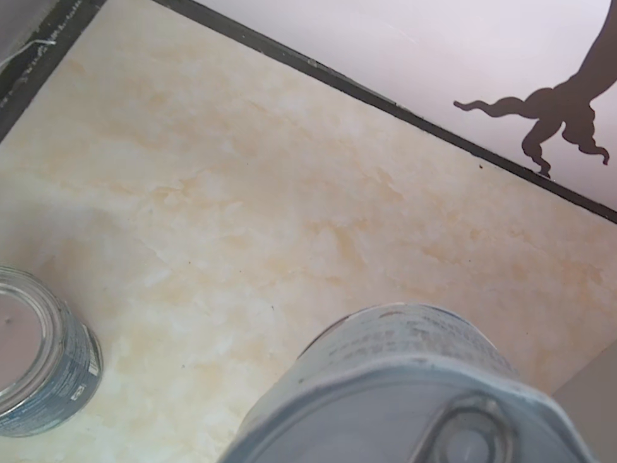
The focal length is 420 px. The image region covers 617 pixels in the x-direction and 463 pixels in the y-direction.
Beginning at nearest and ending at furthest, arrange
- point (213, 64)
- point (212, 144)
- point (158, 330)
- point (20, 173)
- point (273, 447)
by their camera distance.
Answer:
1. point (273, 447)
2. point (158, 330)
3. point (20, 173)
4. point (212, 144)
5. point (213, 64)

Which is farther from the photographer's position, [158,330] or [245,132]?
[245,132]

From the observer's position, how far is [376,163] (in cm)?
52.3

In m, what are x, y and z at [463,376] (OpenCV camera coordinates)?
(0.024, 0.021, 0.060)

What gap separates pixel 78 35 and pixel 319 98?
24.7 centimetres

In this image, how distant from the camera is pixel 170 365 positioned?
39.4cm

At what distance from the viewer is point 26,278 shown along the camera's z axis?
298 millimetres

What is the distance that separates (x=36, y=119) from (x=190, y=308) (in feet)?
0.706

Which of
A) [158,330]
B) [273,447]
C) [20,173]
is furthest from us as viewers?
[20,173]

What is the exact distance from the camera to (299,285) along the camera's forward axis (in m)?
0.442

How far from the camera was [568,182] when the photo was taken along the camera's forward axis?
612mm

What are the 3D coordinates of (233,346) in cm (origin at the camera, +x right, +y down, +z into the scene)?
(-6.3, 9.8, 40.7)

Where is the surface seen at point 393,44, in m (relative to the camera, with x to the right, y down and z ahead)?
(0.110, -0.217, 0.530)

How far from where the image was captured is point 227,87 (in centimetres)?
51.9

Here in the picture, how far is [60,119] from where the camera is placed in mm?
465

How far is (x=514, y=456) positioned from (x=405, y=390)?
0.064ft

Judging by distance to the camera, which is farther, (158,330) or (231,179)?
(231,179)

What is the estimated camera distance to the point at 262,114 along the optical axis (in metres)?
0.515

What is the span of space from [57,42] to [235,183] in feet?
0.719

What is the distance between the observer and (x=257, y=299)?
1.404ft

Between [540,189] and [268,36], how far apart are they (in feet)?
1.382

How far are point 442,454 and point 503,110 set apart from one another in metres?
0.584
